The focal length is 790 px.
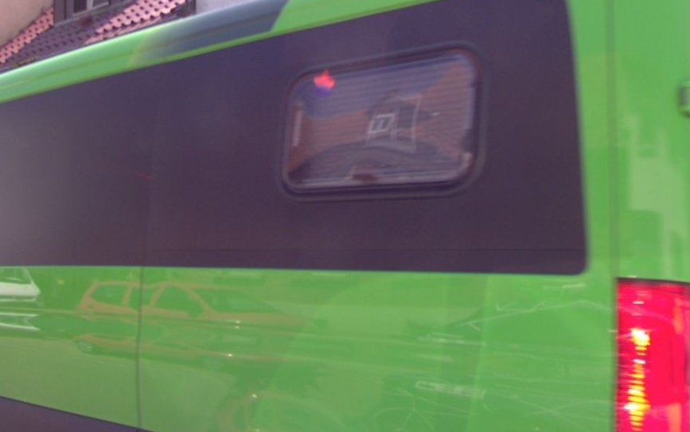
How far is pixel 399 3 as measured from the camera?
230 cm

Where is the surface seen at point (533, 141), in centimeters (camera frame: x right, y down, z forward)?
(48, -18, 208)

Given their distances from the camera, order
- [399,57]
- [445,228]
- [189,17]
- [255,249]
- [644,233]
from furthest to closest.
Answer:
[189,17] > [255,249] > [399,57] > [445,228] > [644,233]

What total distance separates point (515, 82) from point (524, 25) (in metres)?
0.15

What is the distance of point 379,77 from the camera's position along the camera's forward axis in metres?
2.34

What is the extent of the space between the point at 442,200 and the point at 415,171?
0.46 ft

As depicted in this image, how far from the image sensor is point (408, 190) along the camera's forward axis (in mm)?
2166

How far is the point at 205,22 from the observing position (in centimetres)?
286

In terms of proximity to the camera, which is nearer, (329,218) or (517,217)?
(517,217)

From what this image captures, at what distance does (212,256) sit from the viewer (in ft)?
8.56

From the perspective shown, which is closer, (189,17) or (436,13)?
(436,13)

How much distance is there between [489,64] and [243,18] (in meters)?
0.93

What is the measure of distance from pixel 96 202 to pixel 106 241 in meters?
0.15

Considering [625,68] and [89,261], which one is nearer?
[625,68]

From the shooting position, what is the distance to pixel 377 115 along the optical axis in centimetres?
226

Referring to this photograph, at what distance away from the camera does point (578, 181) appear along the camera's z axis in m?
1.94

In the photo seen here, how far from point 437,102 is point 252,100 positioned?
2.26 ft

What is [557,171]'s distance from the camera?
2002 mm

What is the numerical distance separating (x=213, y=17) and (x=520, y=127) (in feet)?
4.13

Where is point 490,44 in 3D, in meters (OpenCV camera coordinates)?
(0.40, -0.46, 2.23)

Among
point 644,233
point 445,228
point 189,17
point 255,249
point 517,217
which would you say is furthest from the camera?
point 189,17

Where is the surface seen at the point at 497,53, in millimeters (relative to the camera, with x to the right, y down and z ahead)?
(415, -434, 2224)

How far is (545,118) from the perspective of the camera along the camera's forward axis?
2094mm
